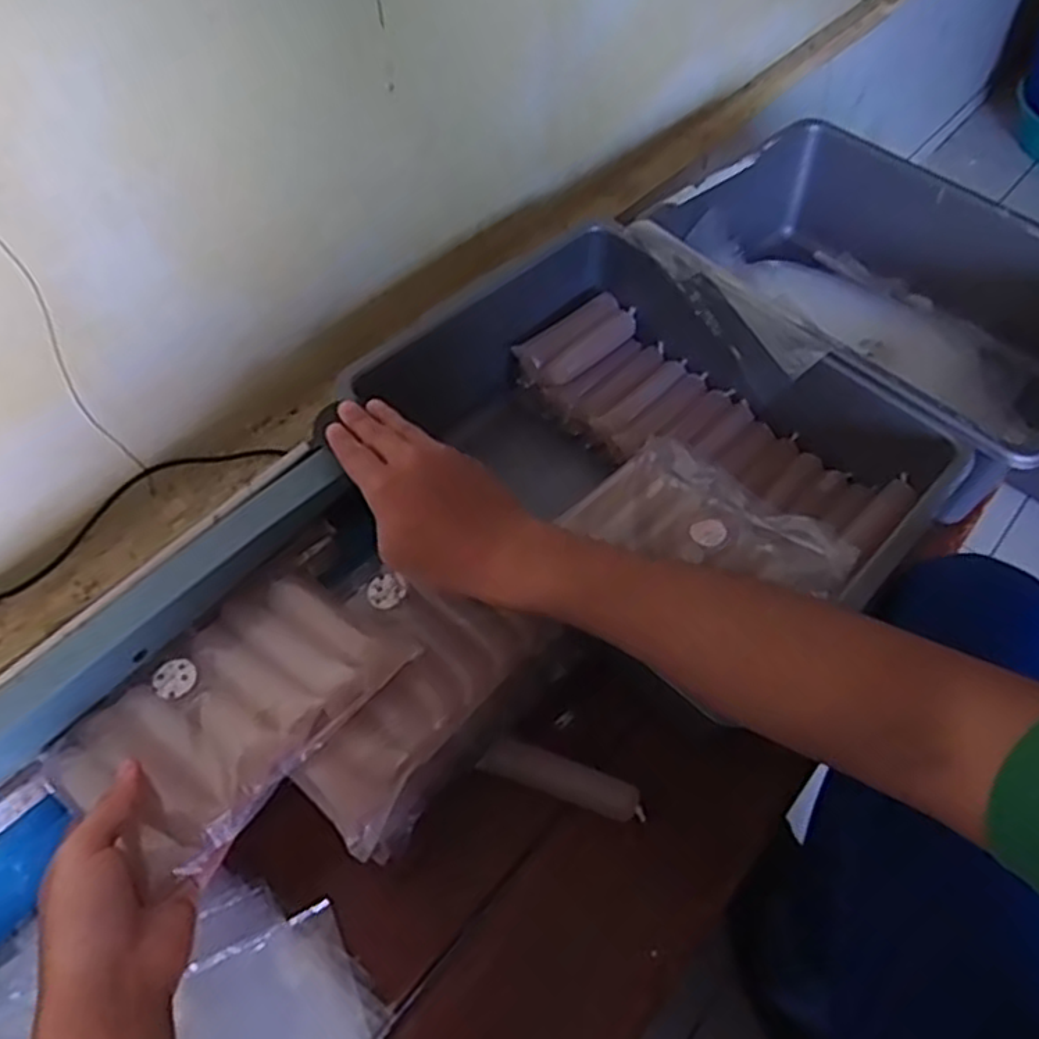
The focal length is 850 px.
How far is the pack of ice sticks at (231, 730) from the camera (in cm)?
50.3
